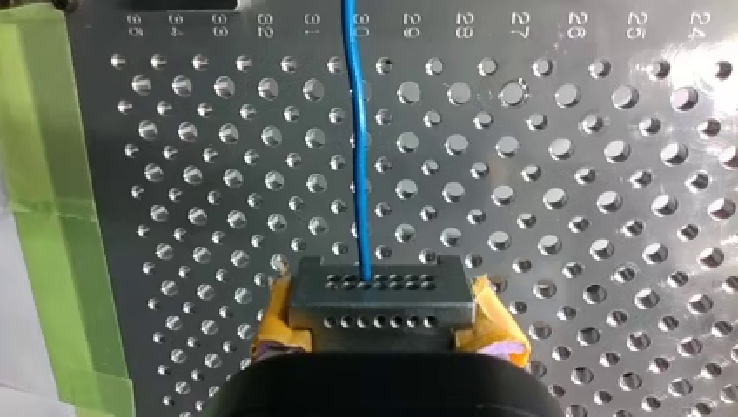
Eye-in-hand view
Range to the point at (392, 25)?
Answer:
20.3 cm
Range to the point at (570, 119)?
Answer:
20.0 cm
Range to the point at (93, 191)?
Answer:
25.7 cm
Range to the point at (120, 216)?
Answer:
25.8 cm
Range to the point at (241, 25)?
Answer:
21.5 cm
